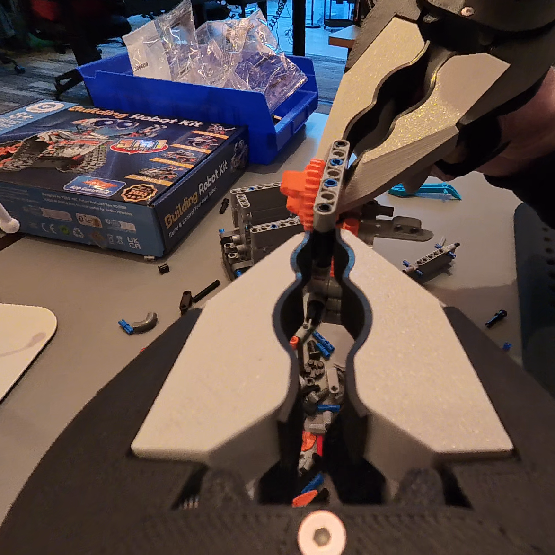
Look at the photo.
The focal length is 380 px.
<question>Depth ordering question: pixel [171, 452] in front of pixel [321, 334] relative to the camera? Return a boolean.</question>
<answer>True</answer>
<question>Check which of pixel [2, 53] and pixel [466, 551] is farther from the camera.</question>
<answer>My answer is pixel [2, 53].</answer>
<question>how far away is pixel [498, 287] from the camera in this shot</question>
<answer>I'd say 34.9 centimeters.</answer>
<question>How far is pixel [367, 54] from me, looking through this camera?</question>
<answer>17.9 centimeters or so.</answer>
